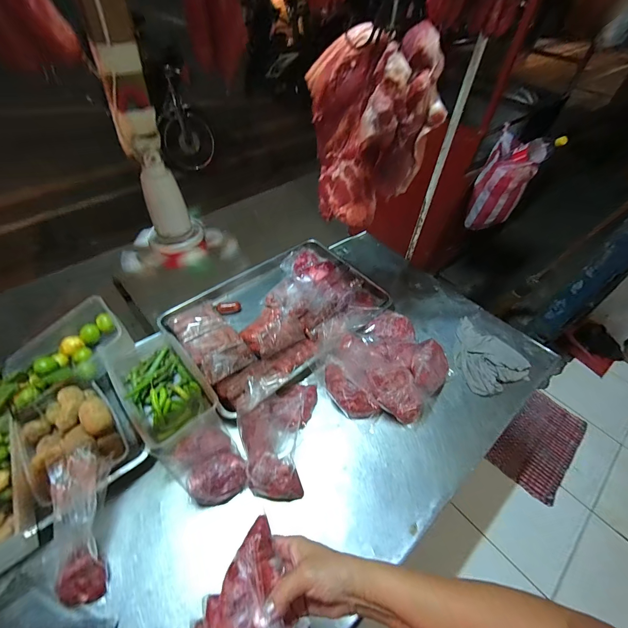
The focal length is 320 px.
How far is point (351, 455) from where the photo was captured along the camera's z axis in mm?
692

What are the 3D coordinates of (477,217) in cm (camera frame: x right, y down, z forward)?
(78.0, -46.0, 151.9)

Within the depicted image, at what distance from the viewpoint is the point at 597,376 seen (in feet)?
5.096

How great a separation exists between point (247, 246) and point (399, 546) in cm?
200.6

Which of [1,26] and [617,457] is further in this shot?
[617,457]

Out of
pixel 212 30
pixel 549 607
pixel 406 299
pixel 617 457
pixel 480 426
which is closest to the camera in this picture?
pixel 549 607

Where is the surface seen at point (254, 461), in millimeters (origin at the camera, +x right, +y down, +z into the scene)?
(-118, 294, 633)

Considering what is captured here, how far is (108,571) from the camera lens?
21.53 inches

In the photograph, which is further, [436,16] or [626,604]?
[626,604]

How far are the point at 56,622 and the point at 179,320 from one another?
596mm

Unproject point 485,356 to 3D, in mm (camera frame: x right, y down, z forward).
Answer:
(446, 110, 825)

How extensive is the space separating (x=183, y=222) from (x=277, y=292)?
47.4 centimetres

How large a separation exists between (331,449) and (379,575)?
352 millimetres

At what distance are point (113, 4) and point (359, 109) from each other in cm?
43.5

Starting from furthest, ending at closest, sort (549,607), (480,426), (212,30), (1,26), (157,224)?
(480,426)
(157,224)
(212,30)
(549,607)
(1,26)

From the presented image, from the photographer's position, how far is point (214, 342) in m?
0.824

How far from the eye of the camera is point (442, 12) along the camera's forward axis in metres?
0.573

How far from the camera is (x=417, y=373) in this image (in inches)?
29.25

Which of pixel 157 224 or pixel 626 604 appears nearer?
pixel 157 224

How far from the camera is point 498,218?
1.466 metres

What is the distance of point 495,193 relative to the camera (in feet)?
4.468

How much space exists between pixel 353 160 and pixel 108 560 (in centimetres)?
89.8

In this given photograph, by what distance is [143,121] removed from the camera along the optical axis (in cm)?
38.4
